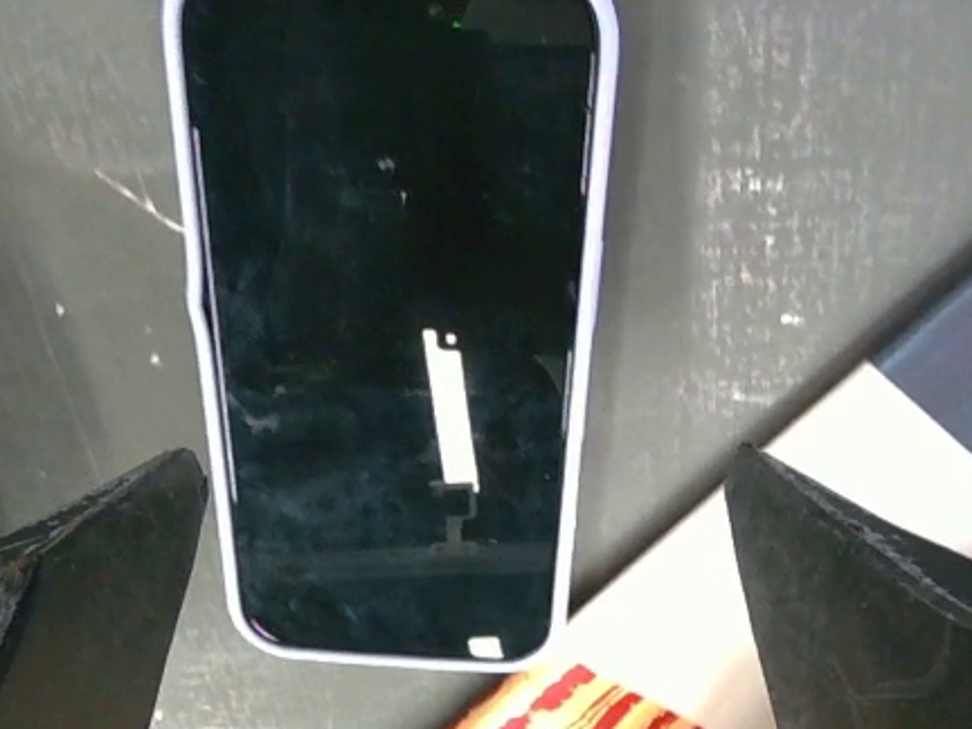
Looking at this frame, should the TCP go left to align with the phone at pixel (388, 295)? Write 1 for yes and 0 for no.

1

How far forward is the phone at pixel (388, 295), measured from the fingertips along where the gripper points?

Approximately 3.2 cm.

